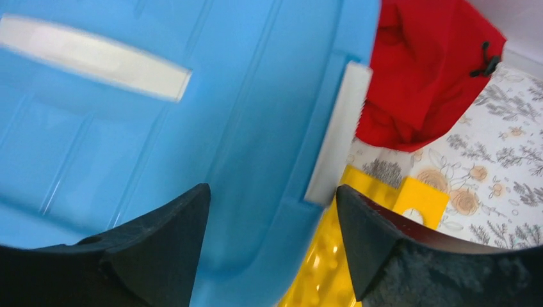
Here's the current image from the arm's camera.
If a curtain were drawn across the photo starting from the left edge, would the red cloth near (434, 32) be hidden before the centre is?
no
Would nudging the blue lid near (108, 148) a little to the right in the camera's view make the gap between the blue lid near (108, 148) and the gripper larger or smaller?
smaller
